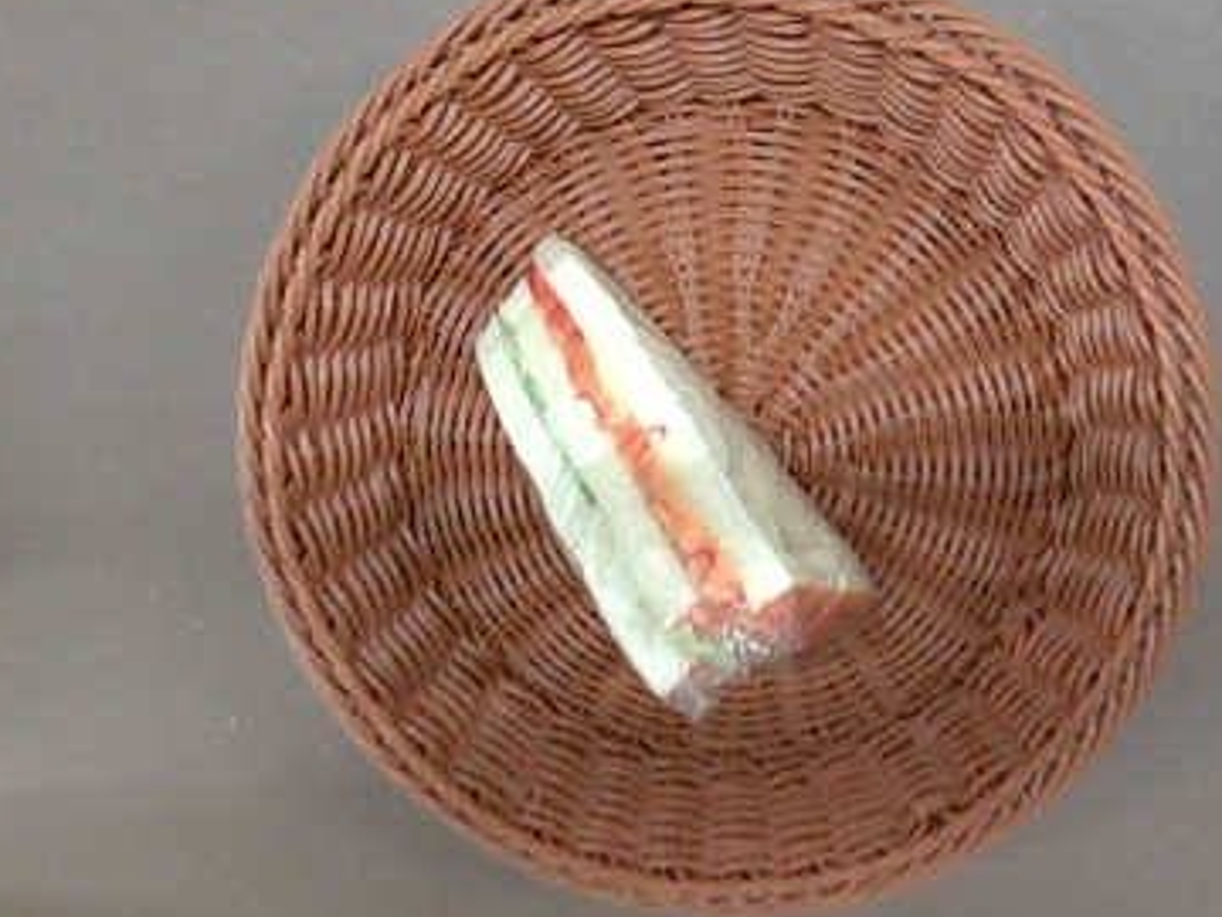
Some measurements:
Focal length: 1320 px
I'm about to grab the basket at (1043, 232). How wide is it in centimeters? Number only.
28.9
